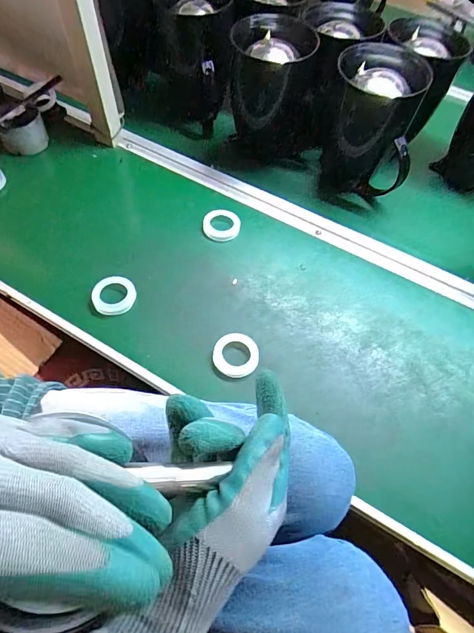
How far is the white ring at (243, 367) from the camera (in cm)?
49.6
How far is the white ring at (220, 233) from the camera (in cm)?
60.5
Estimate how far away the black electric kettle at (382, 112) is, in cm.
61.5
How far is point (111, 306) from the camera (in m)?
0.511
